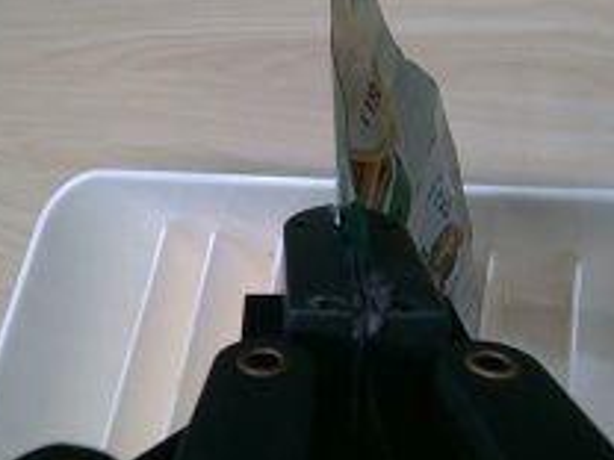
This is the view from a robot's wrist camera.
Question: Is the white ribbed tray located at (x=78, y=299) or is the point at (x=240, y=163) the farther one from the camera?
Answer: The point at (x=240, y=163).

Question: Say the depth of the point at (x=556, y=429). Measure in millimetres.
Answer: ~62 millimetres.

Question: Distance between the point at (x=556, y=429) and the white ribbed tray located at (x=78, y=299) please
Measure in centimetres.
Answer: ~23 centimetres.

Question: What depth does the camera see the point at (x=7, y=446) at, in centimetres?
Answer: ~23 centimetres.

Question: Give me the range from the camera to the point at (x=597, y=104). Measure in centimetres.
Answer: ~28 centimetres.

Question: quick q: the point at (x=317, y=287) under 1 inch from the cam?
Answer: No.

